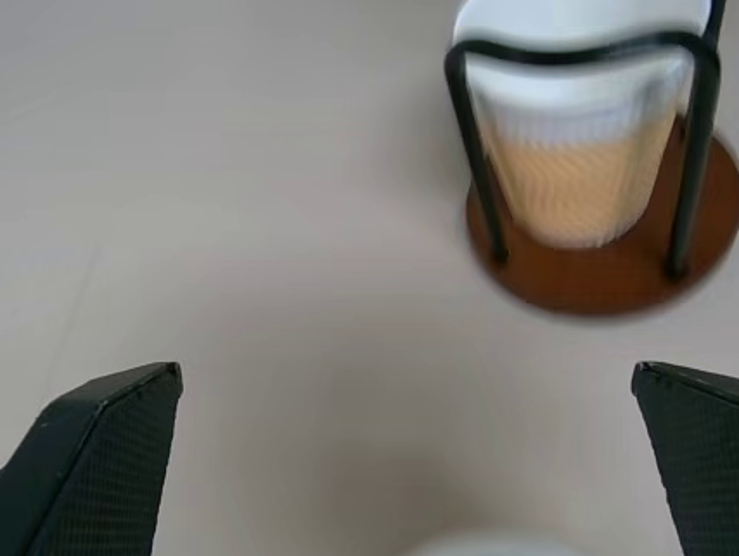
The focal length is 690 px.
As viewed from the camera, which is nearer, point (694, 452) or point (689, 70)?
point (694, 452)

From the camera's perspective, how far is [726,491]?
0.081m

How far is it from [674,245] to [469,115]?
8.7 centimetres

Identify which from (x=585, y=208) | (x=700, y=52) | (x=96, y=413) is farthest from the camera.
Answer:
(x=585, y=208)

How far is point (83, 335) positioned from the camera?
1.110 ft

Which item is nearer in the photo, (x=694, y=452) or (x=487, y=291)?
(x=694, y=452)

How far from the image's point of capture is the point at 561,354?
0.867 ft

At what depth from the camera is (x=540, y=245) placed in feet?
0.929

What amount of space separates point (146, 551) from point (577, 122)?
0.565ft

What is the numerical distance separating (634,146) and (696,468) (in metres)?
0.152

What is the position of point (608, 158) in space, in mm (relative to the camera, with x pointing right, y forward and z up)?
(75, 221, 37)

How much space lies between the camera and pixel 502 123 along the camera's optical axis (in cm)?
22.2

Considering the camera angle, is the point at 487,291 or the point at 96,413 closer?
the point at 96,413

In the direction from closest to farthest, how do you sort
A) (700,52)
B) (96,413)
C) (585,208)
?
(96,413), (700,52), (585,208)

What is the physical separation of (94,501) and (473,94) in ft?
0.619

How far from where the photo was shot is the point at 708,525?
0.084m

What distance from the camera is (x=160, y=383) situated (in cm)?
9.3

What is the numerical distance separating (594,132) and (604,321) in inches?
3.39

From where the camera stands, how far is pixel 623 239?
275 millimetres

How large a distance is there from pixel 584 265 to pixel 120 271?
229mm

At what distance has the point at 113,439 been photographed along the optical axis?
7.4cm

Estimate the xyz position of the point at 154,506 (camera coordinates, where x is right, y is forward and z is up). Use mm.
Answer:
(-29, 88, -31)

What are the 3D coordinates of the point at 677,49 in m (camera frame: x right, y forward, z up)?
(0.086, 0.199, 0.064)
